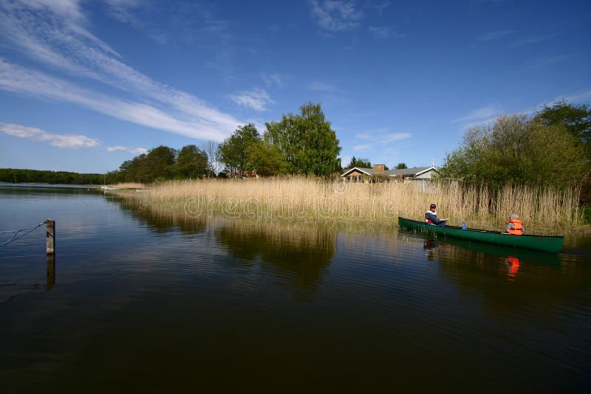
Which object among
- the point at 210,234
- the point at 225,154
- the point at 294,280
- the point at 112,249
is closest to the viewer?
the point at 294,280

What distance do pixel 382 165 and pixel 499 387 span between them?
5921 cm

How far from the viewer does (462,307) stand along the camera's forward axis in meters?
4.74

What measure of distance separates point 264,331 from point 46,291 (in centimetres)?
354

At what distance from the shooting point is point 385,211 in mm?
14828

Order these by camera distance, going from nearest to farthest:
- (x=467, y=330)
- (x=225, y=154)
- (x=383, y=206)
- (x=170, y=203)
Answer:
(x=467, y=330) < (x=383, y=206) < (x=170, y=203) < (x=225, y=154)

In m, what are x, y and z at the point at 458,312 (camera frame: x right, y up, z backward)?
(2.32, -1.65, -4.53)

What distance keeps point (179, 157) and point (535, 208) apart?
3974 cm

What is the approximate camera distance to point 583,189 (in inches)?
674

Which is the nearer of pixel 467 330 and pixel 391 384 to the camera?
pixel 391 384

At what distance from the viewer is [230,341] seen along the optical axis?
3557 millimetres

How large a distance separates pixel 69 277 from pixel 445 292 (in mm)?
6423

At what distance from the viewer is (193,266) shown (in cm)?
646

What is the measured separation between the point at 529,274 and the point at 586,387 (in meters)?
4.36

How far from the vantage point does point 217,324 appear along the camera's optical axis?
3.94 metres

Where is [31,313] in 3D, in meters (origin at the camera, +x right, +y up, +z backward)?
(-3.36, -1.48, -4.04)

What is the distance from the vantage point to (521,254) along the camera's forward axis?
8633 mm

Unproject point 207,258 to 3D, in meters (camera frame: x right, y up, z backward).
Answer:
(-1.98, -1.38, -7.12)

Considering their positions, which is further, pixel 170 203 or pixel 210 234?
pixel 170 203

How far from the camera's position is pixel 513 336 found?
12.8 ft

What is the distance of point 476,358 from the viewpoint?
3365mm

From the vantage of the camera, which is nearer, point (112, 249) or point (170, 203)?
point (112, 249)

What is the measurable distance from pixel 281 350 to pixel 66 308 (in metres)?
2.99
